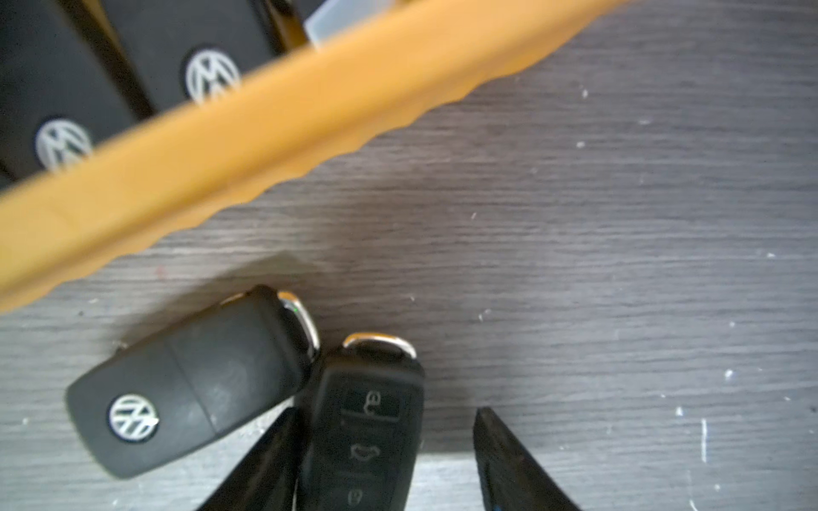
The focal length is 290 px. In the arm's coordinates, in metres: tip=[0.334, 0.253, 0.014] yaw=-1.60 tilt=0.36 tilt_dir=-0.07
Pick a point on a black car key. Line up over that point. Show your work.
Black car key: at (211, 371)
Going straight down, the gripper lands at: (399, 420)
Offset right in the picture ≈ -0.049 m
Offset up in the picture ≈ 0.024 m
Picture right, in the arm's axes = (cos(yaw), sin(yaw)) = (cos(-1.60), sin(-1.60)) = (-0.029, -1.000)
Picture up, in the arm's axes = (-sin(yaw), cos(yaw)) = (1.000, -0.029)
Move = offset right × picture right + offset up × picture up = -0.049 × (-0.029, -1.000) + 0.024 × (1.000, -0.029) = (0.025, 0.048) m
New position = tip + move = (0.334, 0.253) + (0.025, 0.048) = (0.359, 0.301) m
Length of the move = √(0.025² + 0.048²) = 0.054 m
Already lined up (within 0.02 m)? 0.054 ≥ 0.02, so no
